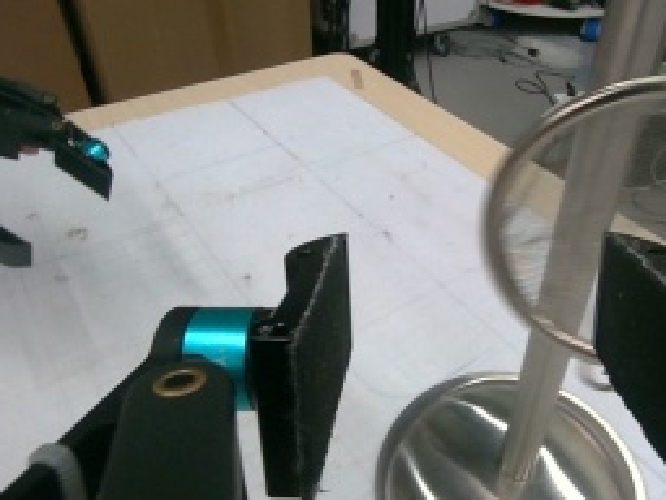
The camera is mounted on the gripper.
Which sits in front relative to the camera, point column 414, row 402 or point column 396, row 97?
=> Point column 414, row 402
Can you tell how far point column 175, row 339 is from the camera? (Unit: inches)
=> 3.2 inches
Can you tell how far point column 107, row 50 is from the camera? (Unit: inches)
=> 73.2 inches
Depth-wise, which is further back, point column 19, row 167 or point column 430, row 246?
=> Point column 19, row 167
